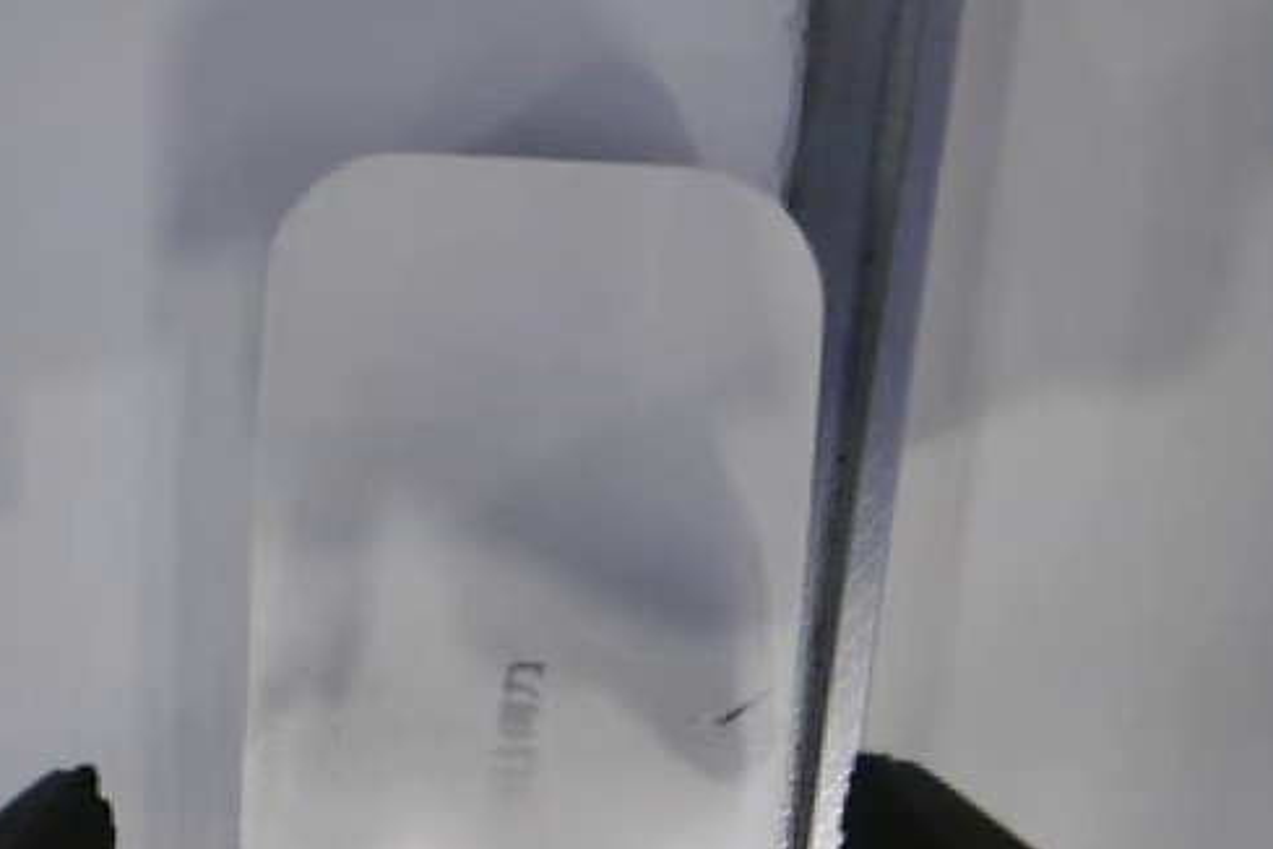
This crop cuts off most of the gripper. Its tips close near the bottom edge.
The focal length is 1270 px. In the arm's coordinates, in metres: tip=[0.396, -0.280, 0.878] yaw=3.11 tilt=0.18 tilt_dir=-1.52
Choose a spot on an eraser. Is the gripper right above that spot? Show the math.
Eraser: pixel (532, 600)
Going straight down, the gripper lands at: (469, 754)
Error right in the image ≈ 0.006 m
Error up in the image ≈ 0.017 m
Image right, in the arm's axes = (cos(yaw), sin(yaw)) = (cos(3.11), sin(3.11)) = (-1.000, 0.032)
Image up, in the arm's axes = (-sin(yaw), cos(yaw)) = (-0.032, -1.000)
Move = error right * image right + error up * image up = 0.006 * (-1.000, 0.032) + 0.017 * (-0.032, -1.000) = (-0.007, -0.017) m
Goal = tip + move = (0.396, -0.280) + (-0.007, -0.017) = (0.389, -0.297) m
Distance to move = sqrt((-0.007)^2 + (-0.017)^2) = 0.018 m
Lined up (within 0.02 m)? 0.018 < 0.02, so yes
